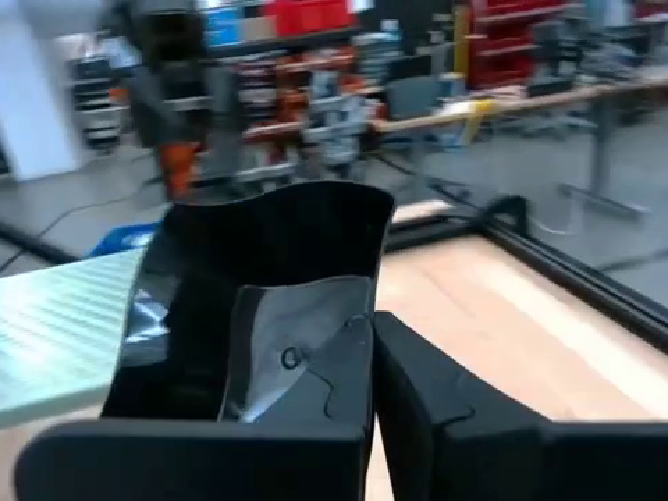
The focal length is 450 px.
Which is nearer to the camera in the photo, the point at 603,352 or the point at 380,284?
the point at 603,352

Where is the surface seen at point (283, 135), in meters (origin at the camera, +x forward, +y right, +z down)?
(2.046, -0.233, -0.525)

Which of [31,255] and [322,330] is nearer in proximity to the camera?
[322,330]

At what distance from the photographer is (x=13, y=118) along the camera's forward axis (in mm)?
4052

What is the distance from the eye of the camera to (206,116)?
40.1 cm

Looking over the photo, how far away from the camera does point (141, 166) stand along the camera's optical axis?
8.070 ft

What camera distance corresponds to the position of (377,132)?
85.18 inches

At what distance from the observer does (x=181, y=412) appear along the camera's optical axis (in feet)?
0.441

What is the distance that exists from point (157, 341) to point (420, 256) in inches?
21.30

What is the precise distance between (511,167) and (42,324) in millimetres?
3863

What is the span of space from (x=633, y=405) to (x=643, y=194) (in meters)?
3.056

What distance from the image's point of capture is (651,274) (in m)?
2.024

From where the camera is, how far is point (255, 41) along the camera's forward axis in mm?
1933

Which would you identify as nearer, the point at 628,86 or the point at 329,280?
the point at 329,280

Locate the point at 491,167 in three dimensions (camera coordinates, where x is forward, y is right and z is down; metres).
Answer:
(3.799, 1.326, -0.697)

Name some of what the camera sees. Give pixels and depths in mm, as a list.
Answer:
- mini plate (258, 298): 147 mm

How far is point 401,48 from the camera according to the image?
3613 mm

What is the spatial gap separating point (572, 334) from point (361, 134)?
72.21 inches
